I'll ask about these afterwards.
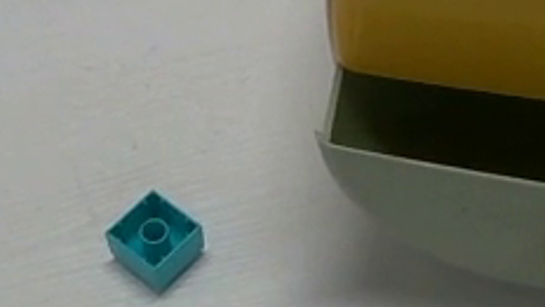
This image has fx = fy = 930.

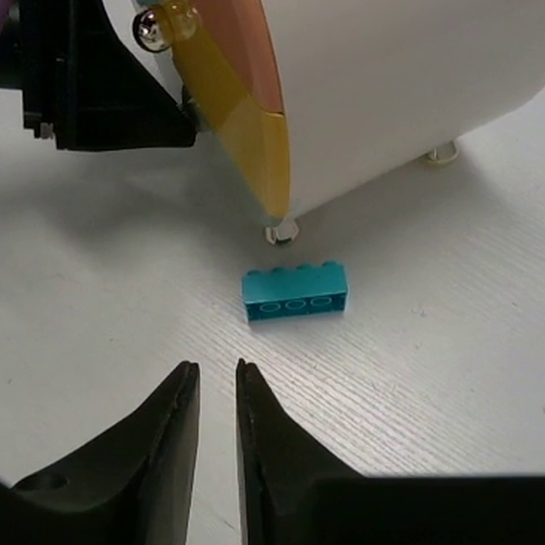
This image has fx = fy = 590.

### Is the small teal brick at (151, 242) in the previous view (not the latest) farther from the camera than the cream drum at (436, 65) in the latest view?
Yes

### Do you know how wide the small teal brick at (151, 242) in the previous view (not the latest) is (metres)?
0.038 metres

